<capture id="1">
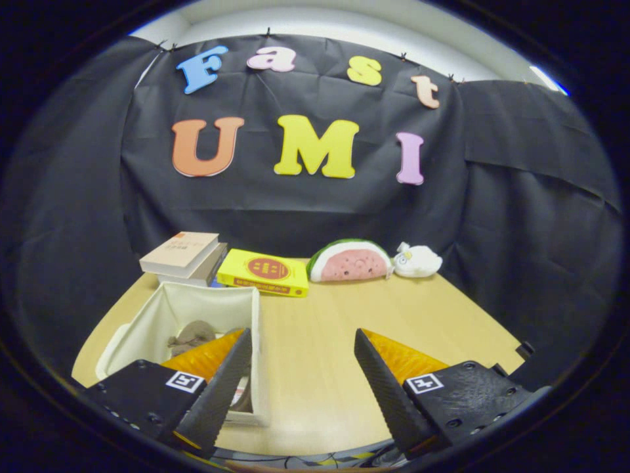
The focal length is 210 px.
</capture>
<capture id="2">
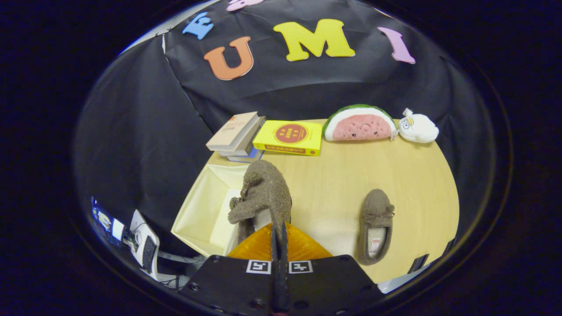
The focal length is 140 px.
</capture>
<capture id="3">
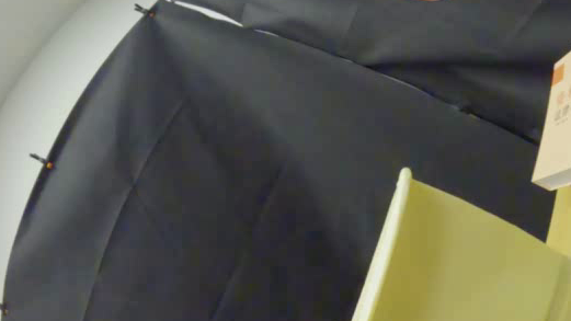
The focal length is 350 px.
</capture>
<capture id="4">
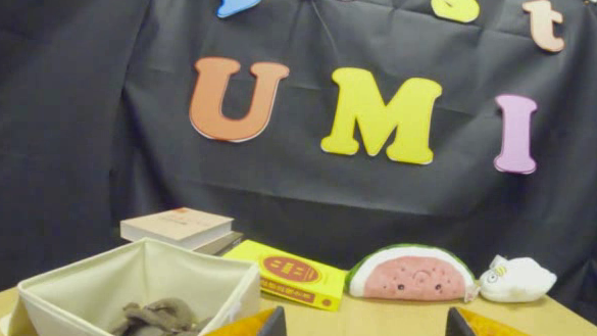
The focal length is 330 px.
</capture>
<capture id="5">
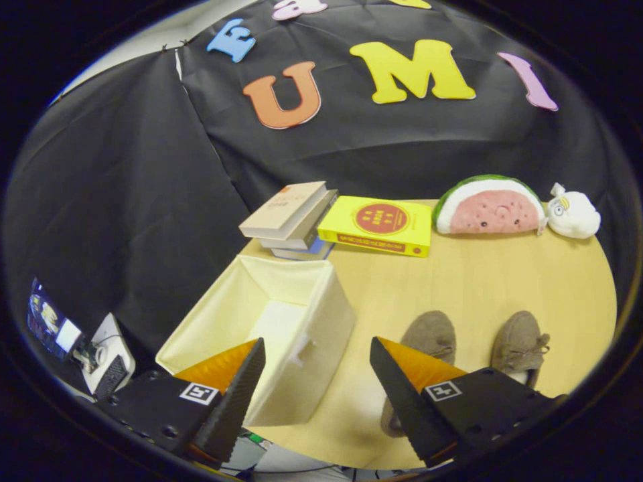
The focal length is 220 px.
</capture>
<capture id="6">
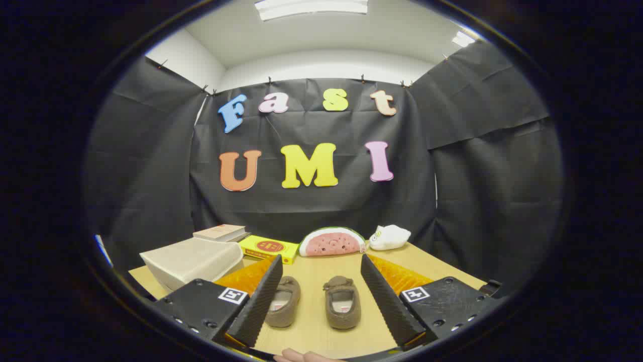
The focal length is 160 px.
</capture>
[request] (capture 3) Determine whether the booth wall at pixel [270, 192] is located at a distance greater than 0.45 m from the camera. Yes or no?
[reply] yes
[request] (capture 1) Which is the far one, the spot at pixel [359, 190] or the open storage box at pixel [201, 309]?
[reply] spot at pixel [359, 190]
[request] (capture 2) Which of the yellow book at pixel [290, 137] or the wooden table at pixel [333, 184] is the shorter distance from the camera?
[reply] wooden table
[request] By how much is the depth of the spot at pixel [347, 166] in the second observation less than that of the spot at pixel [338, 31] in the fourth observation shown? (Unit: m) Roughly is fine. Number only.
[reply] 0.59
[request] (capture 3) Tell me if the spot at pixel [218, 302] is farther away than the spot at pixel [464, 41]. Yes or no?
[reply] yes
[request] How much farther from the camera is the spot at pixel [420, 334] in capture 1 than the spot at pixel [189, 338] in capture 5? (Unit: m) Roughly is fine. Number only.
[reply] 0.18
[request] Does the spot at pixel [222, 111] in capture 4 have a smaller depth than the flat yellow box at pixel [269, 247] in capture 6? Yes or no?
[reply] no
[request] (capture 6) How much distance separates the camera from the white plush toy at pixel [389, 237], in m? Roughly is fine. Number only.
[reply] 0.63
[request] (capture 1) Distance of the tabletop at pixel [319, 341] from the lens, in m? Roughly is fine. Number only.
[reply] 0.41
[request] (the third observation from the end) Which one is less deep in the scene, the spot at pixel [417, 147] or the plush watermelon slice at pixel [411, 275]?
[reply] plush watermelon slice at pixel [411, 275]
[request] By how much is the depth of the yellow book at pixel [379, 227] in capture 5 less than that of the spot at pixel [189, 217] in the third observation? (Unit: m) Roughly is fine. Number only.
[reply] 0.49
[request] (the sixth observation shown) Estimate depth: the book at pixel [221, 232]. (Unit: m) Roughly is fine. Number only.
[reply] 0.62
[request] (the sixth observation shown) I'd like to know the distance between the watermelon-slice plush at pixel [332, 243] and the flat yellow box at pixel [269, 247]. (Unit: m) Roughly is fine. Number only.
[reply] 0.27
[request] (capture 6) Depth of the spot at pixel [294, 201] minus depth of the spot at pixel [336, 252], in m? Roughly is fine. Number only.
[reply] 0.35
